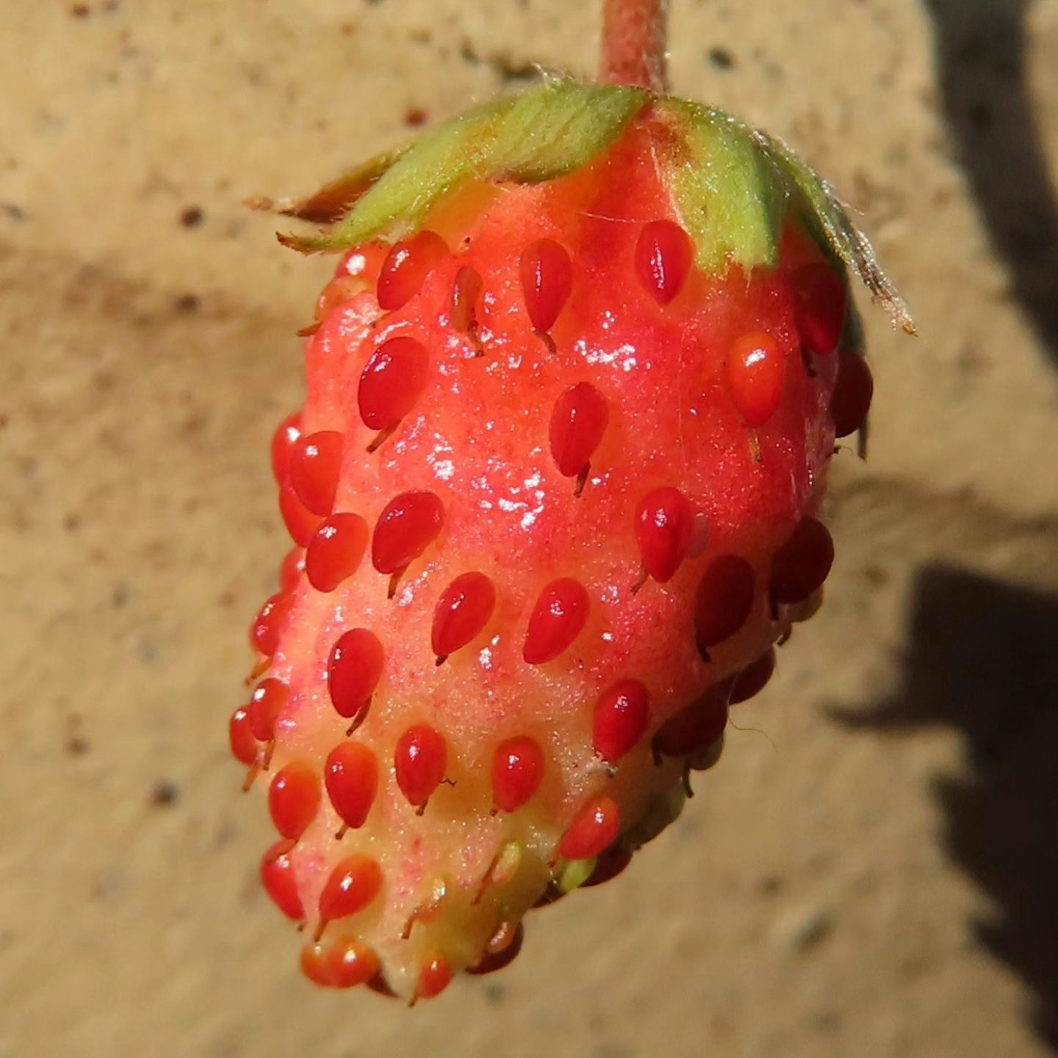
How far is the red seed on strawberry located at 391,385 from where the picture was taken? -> ~2.7 cm
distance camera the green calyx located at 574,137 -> ~2.7 cm
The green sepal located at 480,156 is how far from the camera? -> ~2.7 cm
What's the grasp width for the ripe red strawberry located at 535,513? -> ~0.9 cm
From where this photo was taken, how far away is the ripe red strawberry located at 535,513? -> ~2.7 cm
